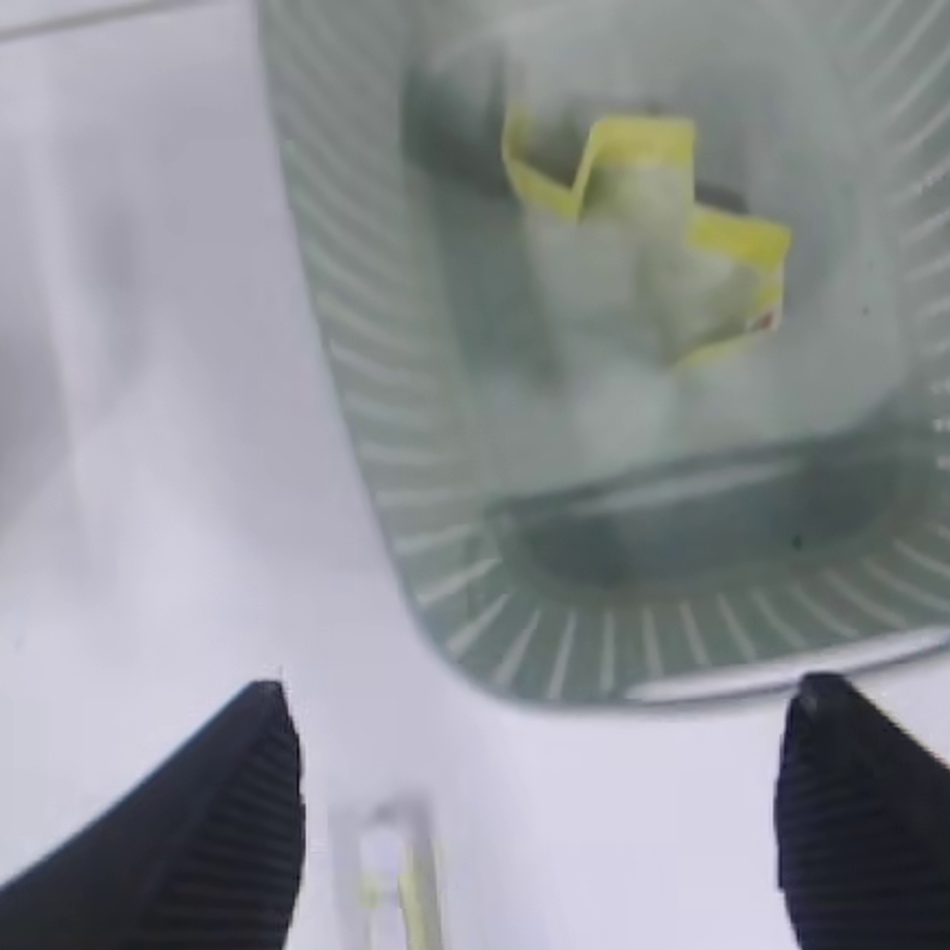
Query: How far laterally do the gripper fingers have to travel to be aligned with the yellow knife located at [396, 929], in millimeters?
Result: Left by 35 mm
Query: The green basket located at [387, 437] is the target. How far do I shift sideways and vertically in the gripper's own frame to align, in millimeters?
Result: Left by 33 mm; down by 28 mm
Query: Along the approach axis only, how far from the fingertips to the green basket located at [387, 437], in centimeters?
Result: Around 15.3 cm
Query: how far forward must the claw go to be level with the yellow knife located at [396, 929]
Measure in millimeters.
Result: Around 120 mm
